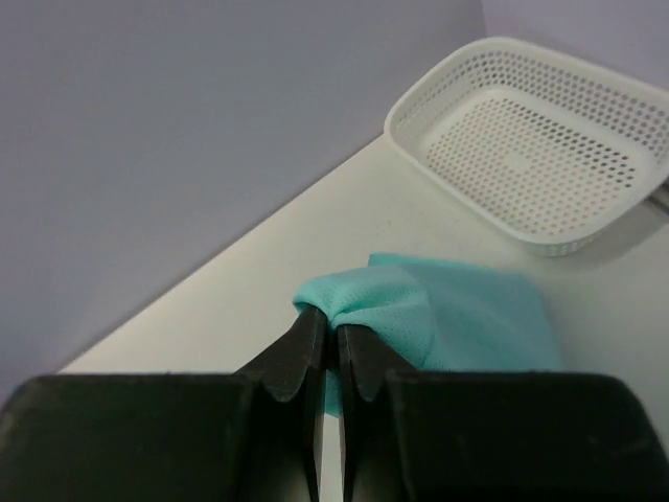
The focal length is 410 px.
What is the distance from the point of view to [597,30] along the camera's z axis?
0.49 metres

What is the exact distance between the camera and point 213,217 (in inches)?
28.95

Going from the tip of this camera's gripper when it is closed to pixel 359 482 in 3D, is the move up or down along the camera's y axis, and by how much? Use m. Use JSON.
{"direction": "down", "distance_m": 0.018}

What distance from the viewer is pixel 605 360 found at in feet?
1.43

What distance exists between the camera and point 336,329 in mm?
113

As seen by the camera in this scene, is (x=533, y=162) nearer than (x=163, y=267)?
Yes

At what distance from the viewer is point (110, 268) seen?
2.367 feet

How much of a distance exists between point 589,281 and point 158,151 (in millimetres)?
603

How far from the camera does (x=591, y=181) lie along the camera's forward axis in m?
0.53

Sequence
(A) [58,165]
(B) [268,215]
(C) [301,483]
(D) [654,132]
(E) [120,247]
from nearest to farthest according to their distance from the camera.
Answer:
(C) [301,483]
(D) [654,132]
(A) [58,165]
(E) [120,247]
(B) [268,215]

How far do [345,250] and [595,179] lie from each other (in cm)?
35.8

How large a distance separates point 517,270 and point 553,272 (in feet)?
0.13

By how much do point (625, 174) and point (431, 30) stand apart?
1.173ft

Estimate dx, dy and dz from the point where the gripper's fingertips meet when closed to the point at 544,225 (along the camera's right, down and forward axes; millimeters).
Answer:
(277, -50, 381)

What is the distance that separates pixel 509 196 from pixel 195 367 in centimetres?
55.6

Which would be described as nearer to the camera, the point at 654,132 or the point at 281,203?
the point at 654,132

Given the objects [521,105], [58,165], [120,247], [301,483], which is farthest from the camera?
[120,247]

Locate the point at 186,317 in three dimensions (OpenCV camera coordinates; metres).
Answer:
(-0.265, 0.123, 0.747)

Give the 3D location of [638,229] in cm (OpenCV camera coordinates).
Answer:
(36.2, -2.4, 48.2)

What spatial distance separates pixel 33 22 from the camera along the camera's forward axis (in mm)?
447

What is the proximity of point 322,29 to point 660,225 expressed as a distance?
498 millimetres

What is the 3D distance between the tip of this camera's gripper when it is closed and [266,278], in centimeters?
56.8

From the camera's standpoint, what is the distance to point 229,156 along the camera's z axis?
0.66 metres

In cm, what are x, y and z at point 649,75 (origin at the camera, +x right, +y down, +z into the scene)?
(36.7, -20.1, 47.1)

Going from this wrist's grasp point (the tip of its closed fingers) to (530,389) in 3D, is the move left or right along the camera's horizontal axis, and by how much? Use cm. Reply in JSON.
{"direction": "right", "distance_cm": 1.9}

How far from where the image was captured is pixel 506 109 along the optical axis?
2.112ft

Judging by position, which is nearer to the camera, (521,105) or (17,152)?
(17,152)
